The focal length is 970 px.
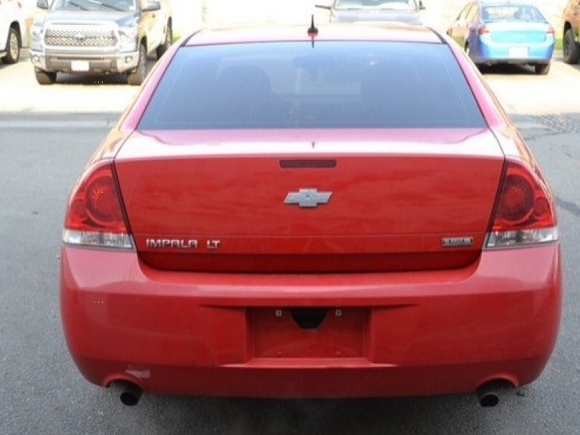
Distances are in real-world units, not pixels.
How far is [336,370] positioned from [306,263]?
38cm

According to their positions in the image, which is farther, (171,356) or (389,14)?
(389,14)

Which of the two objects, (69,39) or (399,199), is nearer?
(399,199)

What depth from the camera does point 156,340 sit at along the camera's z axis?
3.33 m

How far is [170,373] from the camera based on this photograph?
3380 millimetres

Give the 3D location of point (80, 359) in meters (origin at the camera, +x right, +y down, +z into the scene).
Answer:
(-0.75, 0.51, 3.50)

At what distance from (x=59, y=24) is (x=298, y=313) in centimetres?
1460

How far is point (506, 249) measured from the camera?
336 centimetres

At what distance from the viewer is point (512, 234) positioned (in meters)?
3.38

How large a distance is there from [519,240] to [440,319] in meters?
0.42

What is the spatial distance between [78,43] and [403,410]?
13.9 m

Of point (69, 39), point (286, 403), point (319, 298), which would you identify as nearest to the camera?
point (319, 298)

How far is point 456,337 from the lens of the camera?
10.7ft

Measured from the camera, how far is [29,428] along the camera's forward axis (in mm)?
3993

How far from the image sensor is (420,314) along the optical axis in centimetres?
325

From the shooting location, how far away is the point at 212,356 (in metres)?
3.29

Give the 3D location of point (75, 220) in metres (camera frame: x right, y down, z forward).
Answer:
(-0.77, 0.01, 3.53)

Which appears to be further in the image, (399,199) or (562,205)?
(562,205)

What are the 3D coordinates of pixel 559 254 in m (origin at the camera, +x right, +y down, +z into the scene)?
(0.98, 0.13, 3.51)

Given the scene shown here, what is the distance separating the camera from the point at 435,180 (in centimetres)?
333

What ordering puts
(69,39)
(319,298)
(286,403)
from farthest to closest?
(69,39) → (286,403) → (319,298)

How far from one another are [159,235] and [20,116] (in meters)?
11.0

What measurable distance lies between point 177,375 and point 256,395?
280 millimetres
